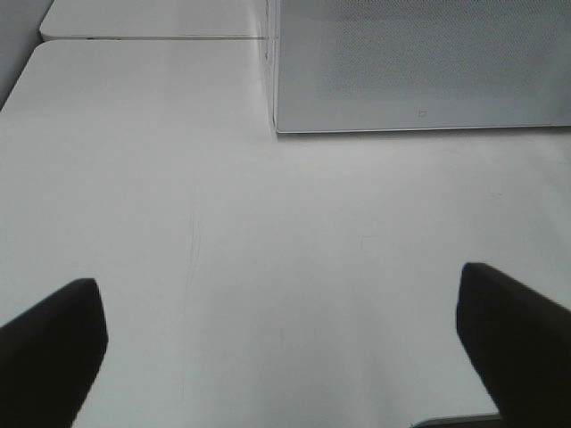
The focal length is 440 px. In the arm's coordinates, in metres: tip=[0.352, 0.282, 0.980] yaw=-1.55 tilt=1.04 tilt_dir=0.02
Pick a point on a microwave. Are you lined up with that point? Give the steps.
Microwave: at (355, 64)
Going straight down, the gripper lands: below the image
Error right in the image ≈ 0.080 m
Error up in the image ≈ 0.343 m
Image right, in the arm's axes = (cos(yaw), sin(yaw)) = (cos(-1.55), sin(-1.55)) = (0.021, -1.000)
Image up, in the arm's axes = (-sin(yaw), cos(yaw)) = (1.000, 0.021)
Move = error right × image right + error up × image up = 0.080 × (0.021, -1.000) + 0.343 × (1.000, 0.021) = (0.345, -0.073) m
Goal = tip + move = (0.352, 0.282) + (0.345, -0.073) = (0.697, 0.209) m
Distance to move = √(0.345² + (-0.073)²) = 0.353 m
Lined up (within 0.02 m)? 0.353 ≥ 0.02, so no
